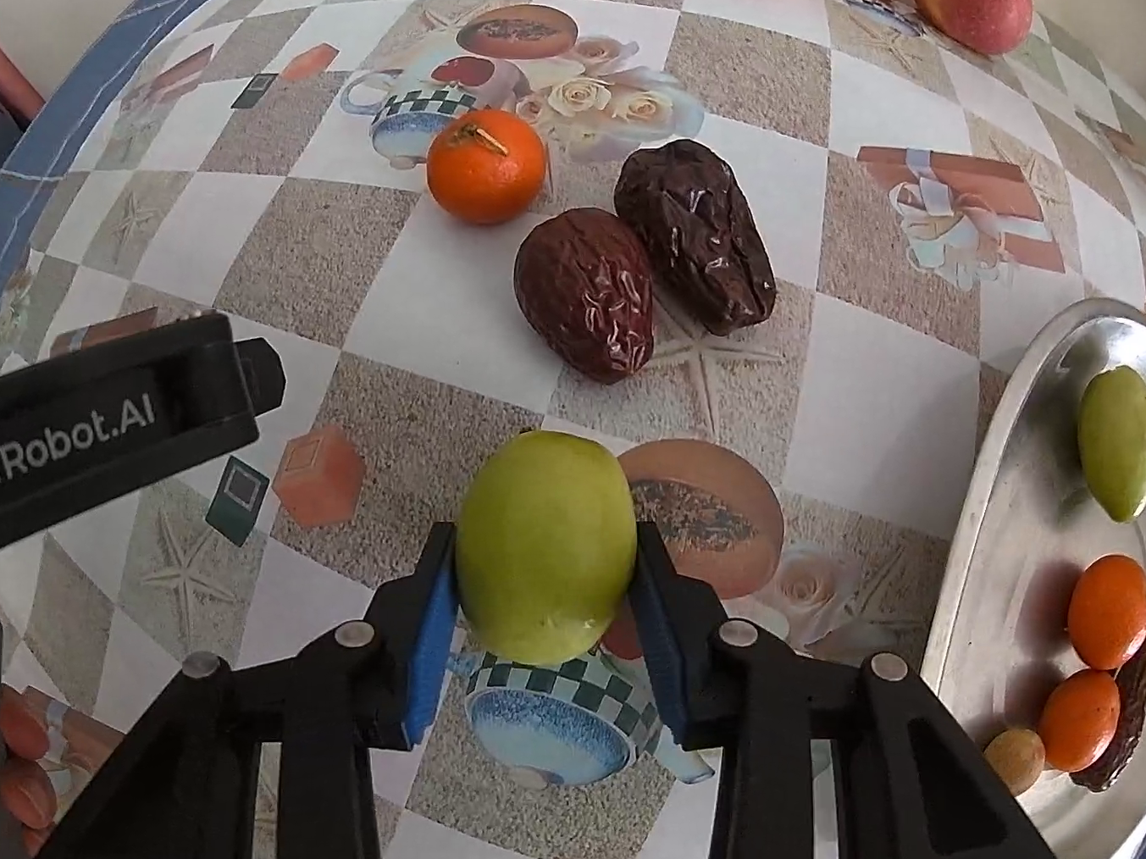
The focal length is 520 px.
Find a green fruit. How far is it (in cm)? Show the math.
Location: (548, 515)
Edges: (457, 543), (634, 553)
Size in the image = √((634 - 457)² + (553 - 543)²) = 177 px
Real size ≈ 3.6 cm
Depth = focal length × real size / size in the image = 520 × 3.6 / 177 = 10.6 cm
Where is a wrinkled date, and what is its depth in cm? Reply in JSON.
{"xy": [679, 197], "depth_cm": 11.9}
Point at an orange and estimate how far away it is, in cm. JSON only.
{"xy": [487, 163], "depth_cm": 13.4}
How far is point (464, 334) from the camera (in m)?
0.149
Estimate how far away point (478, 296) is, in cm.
15.2
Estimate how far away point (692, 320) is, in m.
0.143
